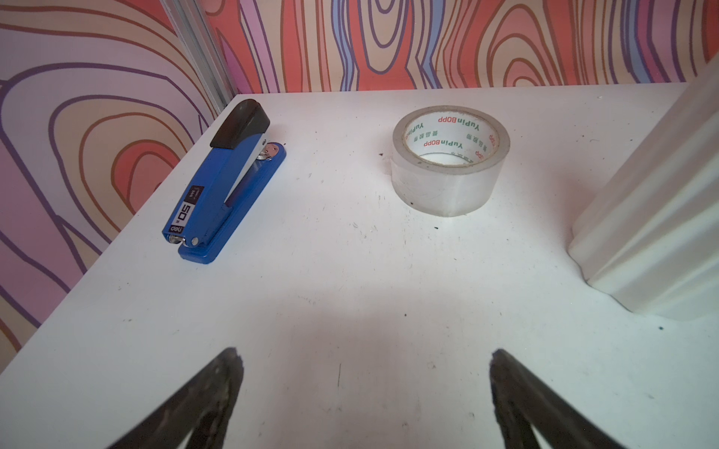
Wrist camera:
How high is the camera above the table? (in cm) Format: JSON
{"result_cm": 17.3}
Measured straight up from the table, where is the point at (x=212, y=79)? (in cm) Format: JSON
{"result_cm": 2.2}
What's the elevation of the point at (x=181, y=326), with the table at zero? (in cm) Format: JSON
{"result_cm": 0.0}
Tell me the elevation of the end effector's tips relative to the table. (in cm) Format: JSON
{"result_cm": 6.8}
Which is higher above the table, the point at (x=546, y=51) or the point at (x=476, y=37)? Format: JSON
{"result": "point at (x=476, y=37)"}
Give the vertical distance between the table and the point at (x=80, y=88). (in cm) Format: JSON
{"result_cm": 8.6}
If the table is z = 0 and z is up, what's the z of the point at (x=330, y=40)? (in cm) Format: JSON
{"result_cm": 5.5}
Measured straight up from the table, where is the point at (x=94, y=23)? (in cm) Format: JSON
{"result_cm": 12.0}
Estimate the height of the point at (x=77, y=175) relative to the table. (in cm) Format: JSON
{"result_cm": 3.6}
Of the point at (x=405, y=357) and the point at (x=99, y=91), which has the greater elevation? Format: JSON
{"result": "point at (x=99, y=91)"}
